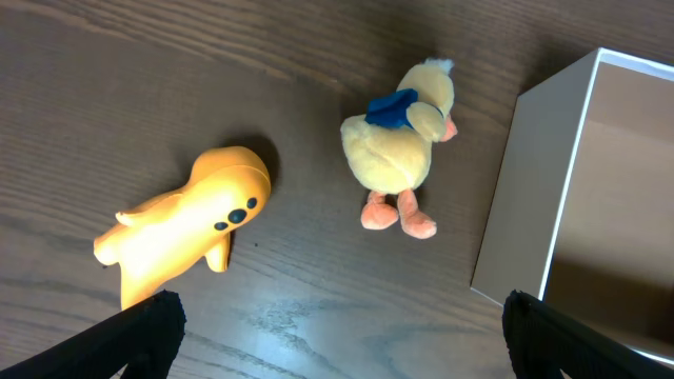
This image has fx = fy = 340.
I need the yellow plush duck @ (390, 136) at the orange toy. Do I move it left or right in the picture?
left
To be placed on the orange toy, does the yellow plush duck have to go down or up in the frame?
down
